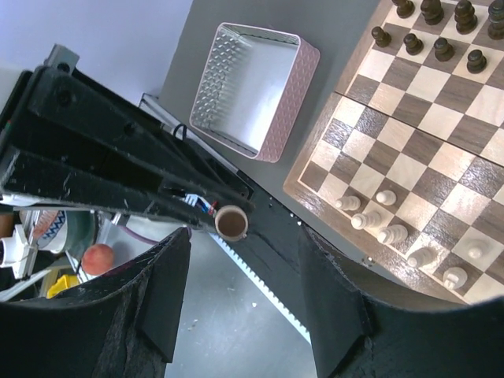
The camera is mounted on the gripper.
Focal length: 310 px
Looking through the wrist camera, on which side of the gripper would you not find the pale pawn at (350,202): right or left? left
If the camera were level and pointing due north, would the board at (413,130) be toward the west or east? east
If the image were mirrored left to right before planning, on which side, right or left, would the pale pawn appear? left
